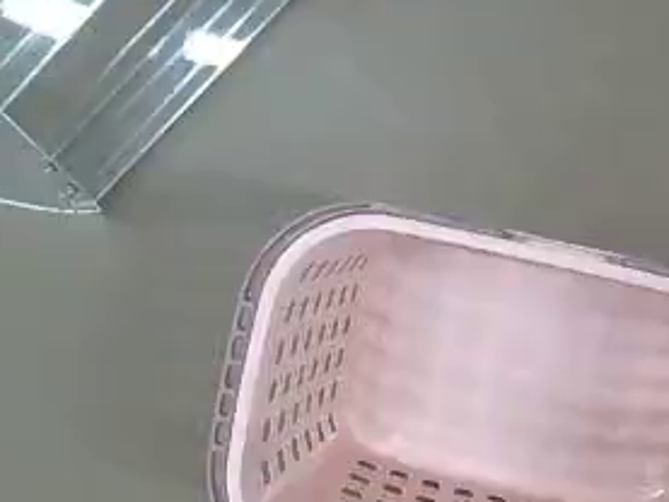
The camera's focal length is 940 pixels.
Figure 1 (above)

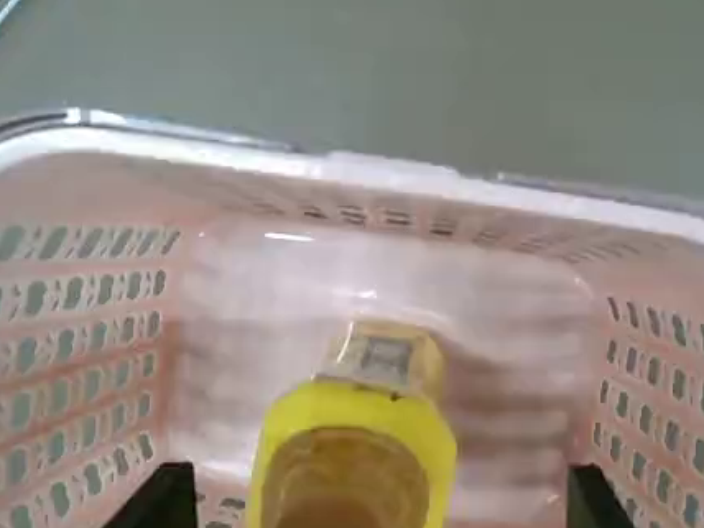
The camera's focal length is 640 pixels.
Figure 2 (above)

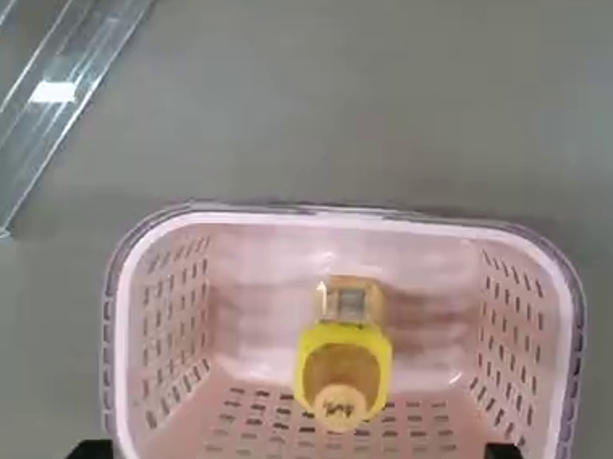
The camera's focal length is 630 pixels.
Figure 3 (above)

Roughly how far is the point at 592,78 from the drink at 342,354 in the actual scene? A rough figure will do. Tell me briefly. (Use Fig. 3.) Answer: The segment joining the point at 592,78 and the drink at 342,354 has a length of 335mm.
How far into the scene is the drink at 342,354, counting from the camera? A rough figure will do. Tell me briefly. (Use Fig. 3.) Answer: From the lens, the drink at 342,354 is about 375mm away.
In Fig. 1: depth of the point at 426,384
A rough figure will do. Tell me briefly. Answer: The distance between the lens and the point at 426,384 is 630mm.
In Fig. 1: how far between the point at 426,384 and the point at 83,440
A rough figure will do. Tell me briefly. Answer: Going straight from the point at 426,384 to the point at 83,440 covers 246mm.
